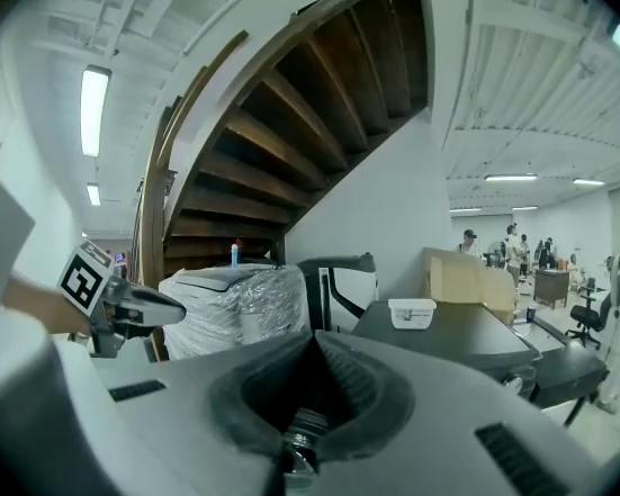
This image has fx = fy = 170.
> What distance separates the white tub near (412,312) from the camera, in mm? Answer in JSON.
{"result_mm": 502}
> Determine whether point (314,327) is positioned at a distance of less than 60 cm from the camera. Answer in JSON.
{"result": false}
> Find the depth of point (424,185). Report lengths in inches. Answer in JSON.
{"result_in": 50.7}
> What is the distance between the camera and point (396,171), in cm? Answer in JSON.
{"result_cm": 137.5}
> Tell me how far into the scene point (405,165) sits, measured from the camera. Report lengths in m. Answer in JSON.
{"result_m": 1.334}
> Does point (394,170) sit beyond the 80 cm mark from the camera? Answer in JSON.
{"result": true}
